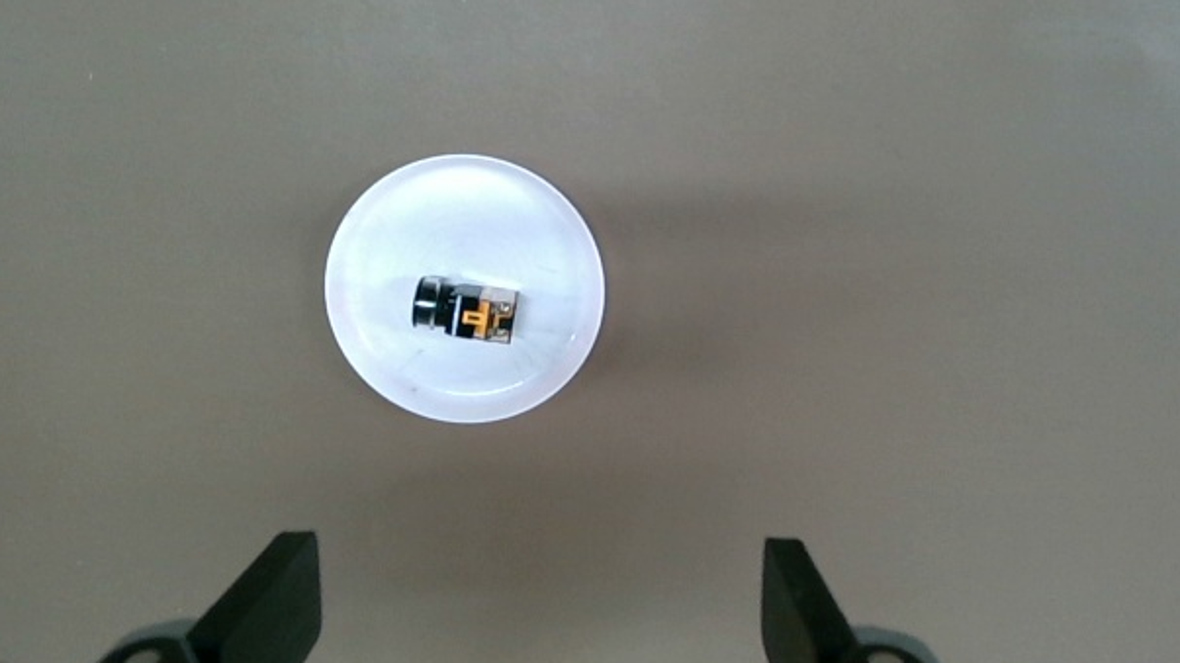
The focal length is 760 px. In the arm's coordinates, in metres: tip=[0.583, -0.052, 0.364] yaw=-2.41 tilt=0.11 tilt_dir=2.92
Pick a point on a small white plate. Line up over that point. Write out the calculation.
Small white plate: pixel (460, 218)
Going straight down, the gripper lands at: (544, 262)
Gap right in the image: about -0.055 m
Gap up in the image: about 0.032 m
Image right, in the arm's axes = (cos(yaw), sin(yaw)) = (cos(-2.41), sin(-2.41)) = (-0.744, -0.668)
Image up, in the arm's axes = (-sin(yaw), cos(yaw)) = (0.668, -0.744)
Move = gap right * image right + gap up * image up = -0.055 * (-0.744, -0.668) + 0.032 * (0.668, -0.744) = (0.062, 0.013) m
New position = tip + move = (0.583, -0.052) + (0.062, 0.013) = (0.645, -0.039) m
Distance to move = sqrt(0.062^2 + 0.013^2) = 0.063 m
Lined up already (within 0.02 m)? 0.063 >= 0.02, so no
